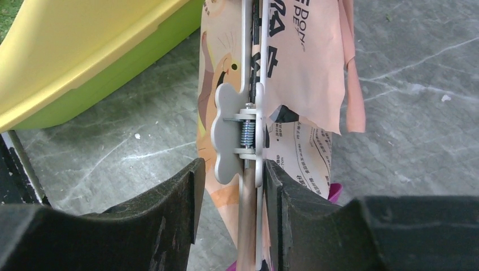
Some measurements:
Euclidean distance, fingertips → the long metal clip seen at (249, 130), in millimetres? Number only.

30

